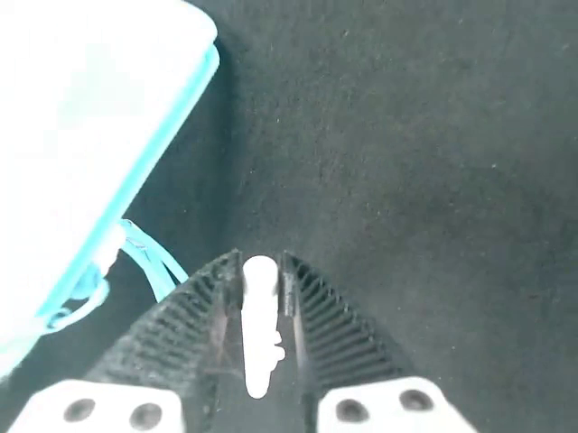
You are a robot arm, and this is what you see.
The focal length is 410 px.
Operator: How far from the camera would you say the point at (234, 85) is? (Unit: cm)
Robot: 25.9 cm
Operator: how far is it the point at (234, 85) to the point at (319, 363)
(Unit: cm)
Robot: 20.8 cm
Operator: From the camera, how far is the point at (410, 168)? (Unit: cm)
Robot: 26.3 cm
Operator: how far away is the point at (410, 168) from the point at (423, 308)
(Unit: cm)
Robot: 9.1 cm
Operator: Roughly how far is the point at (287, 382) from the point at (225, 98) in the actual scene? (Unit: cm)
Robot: 18.5 cm
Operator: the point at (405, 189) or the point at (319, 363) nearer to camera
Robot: the point at (319, 363)
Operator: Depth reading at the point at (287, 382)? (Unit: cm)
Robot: 26.3 cm
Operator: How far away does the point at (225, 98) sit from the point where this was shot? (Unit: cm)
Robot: 25.9 cm
